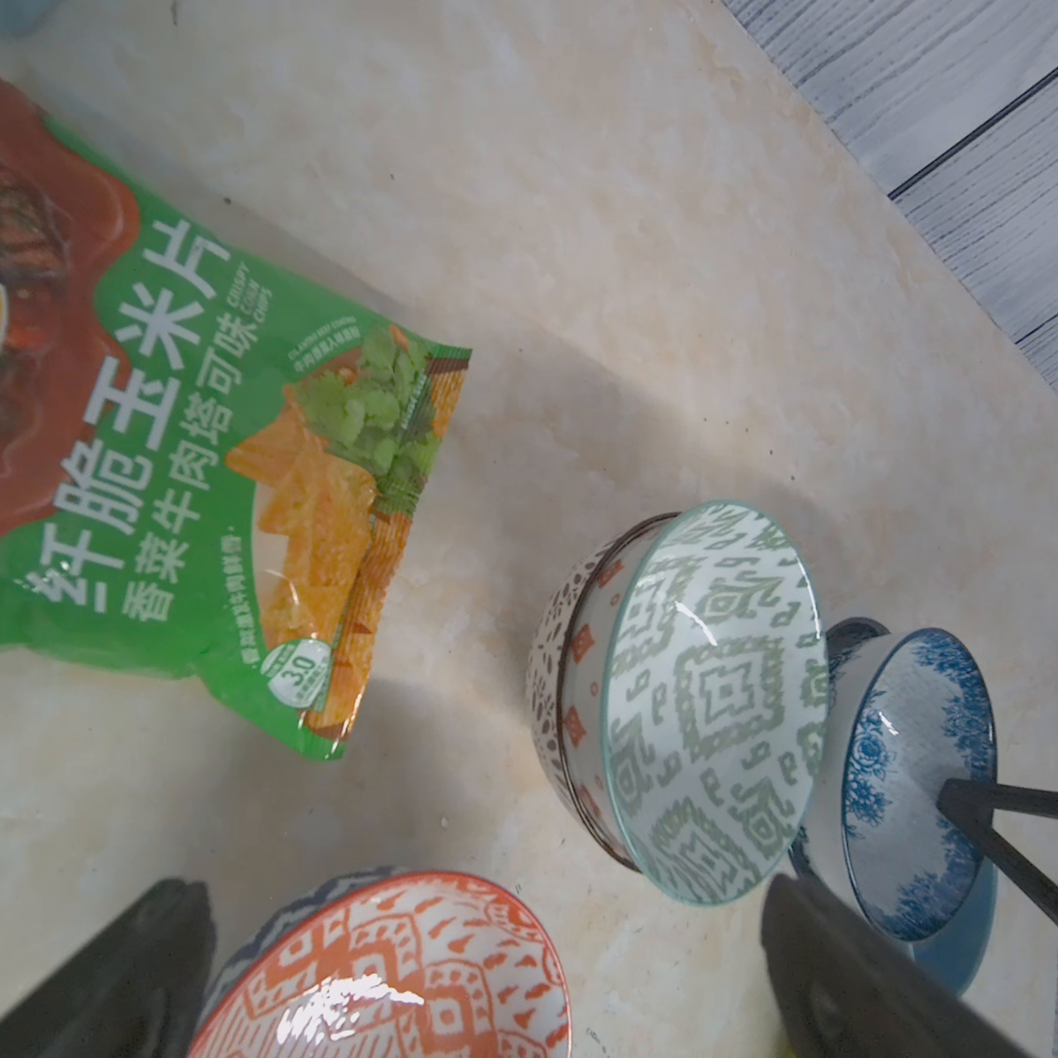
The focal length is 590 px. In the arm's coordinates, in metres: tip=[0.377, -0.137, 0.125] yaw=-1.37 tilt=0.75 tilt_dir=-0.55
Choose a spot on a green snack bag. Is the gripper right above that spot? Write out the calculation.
Green snack bag: pixel (90, 445)
Going straight down, the gripper lands at: (299, 760)
Error right in the picture ≈ -0.053 m
Error up in the picture ≈ 0.075 m
Picture right, in the arm's axes = (cos(yaw), sin(yaw)) = (cos(-1.37), sin(-1.37)) = (0.199, -0.980)
Picture up, in the arm's axes = (-sin(yaw), cos(yaw)) = (0.980, 0.199)
Move = error right · picture right + error up · picture up = -0.053 · (0.199, -0.980) + 0.075 · (0.980, 0.199) = (0.063, 0.067) m
Target = tip + move = (0.377, -0.137) + (0.063, 0.067) = (0.440, -0.070) m
Length of the move = √(0.063² + 0.067²) = 0.092 m
Lined up (within 0.02 m)? 0.092 ≥ 0.02, so no
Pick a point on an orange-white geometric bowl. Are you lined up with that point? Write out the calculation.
Orange-white geometric bowl: pixel (420, 967)
Going straight down, the gripper lands at: (299, 760)
Error right in the picture ≈ 0.045 m
Error up in the picture ≈ -0.074 m
Picture right, in the arm's axes = (cos(yaw), sin(yaw)) = (cos(-1.37), sin(-1.37)) = (0.199, -0.980)
Picture up, in the arm's axes = (-sin(yaw), cos(yaw)) = (0.980, 0.199)
Move = error right · picture right + error up · picture up = 0.045 · (0.199, -0.980) + (-0.074) · (0.980, 0.199) = (-0.064, -0.059) m
Target = tip + move = (0.377, -0.137) + (-0.064, -0.059) = (0.313, -0.196) m
Length of the move = √((-0.064)² + (-0.059)²) = 0.087 m
Lined up (within 0.02 m)? 0.087 ≥ 0.02, so no
